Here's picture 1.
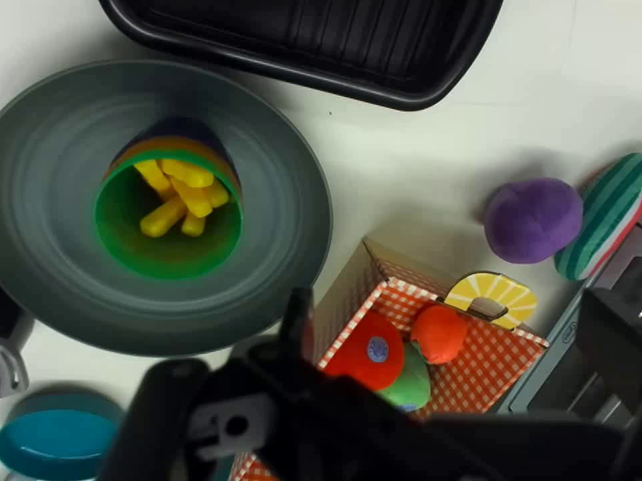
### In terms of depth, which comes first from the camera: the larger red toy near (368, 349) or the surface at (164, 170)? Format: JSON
{"value": "surface at (164, 170)"}

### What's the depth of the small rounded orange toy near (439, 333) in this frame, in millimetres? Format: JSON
{"value_mm": 457}

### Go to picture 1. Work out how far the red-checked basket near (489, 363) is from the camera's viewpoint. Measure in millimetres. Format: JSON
{"value_mm": 448}

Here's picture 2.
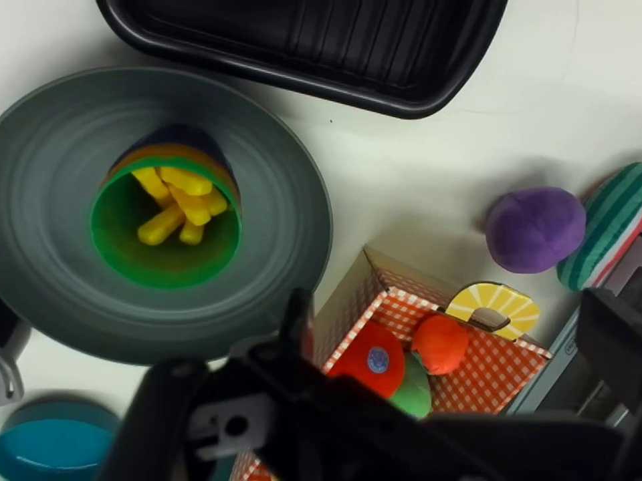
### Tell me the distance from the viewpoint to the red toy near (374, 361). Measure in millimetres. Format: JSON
{"value_mm": 412}

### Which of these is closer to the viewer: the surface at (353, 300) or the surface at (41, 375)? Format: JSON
{"value": "surface at (353, 300)"}

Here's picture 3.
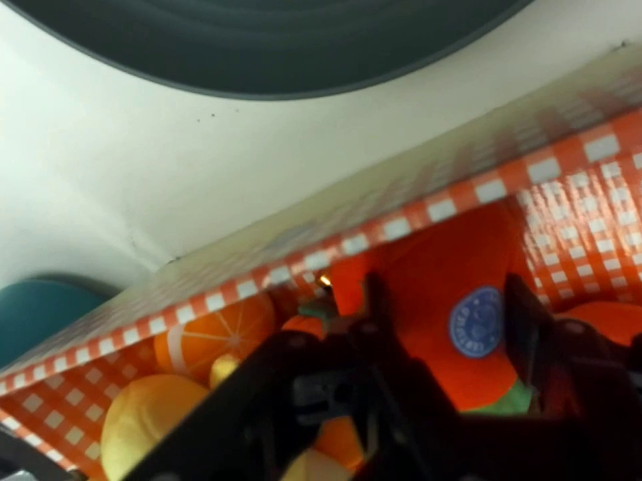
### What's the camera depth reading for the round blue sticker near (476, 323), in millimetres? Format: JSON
{"value_mm": 149}

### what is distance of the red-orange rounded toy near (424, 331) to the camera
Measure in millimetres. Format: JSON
{"value_mm": 148}

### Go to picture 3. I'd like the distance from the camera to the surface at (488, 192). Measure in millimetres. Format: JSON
{"value_mm": 98}

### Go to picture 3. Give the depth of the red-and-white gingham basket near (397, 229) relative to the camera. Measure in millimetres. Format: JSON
{"value_mm": 107}

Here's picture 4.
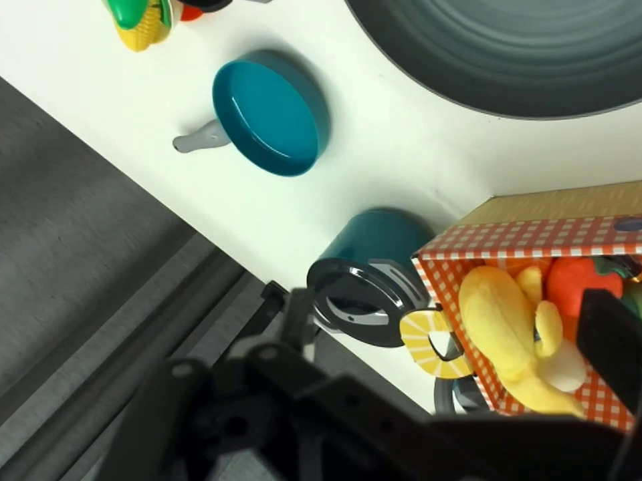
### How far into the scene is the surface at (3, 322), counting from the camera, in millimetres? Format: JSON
{"value_mm": 920}

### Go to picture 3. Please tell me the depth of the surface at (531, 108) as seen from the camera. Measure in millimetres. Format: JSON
{"value_mm": 145}

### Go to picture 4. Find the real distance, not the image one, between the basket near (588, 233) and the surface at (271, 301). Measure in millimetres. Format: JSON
{"value_mm": 456}

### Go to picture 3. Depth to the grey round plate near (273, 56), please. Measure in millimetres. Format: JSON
{"value_mm": 171}

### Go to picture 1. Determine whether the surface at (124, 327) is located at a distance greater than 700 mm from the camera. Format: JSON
{"value": false}

